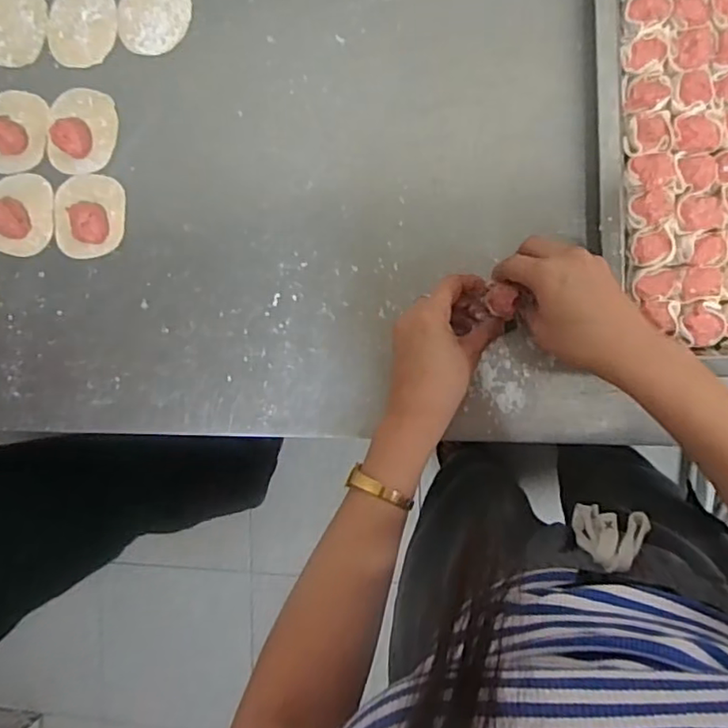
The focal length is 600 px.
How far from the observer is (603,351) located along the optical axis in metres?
0.379

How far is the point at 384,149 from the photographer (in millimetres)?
505

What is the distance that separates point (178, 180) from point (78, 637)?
4.526 feet

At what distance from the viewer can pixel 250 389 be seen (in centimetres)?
54.0

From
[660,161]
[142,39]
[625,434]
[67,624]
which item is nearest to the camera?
[660,161]

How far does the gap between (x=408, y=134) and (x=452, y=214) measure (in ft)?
0.259

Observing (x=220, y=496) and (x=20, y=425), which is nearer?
(x=20, y=425)

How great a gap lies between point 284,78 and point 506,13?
194 millimetres

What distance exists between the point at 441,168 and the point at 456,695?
393mm

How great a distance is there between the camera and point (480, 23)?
0.484m

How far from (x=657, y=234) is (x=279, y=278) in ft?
1.001

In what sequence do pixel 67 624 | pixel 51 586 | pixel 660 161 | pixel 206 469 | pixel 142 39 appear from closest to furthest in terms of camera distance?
pixel 660 161 < pixel 142 39 < pixel 51 586 < pixel 206 469 < pixel 67 624

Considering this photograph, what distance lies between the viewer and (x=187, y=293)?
0.552 m

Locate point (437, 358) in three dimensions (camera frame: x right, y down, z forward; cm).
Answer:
(5.3, -0.4, 43.5)

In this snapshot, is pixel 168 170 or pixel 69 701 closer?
pixel 168 170

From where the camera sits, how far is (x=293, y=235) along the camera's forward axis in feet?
1.717

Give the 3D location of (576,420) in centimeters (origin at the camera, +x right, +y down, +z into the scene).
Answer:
(17.1, 4.5, 48.9)

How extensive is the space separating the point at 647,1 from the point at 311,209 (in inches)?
11.77

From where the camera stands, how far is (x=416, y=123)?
1.640 feet

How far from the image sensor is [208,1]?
53.2cm

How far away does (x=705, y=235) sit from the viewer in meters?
0.436

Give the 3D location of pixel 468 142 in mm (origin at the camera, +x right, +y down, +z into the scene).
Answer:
(86, -184, 490)
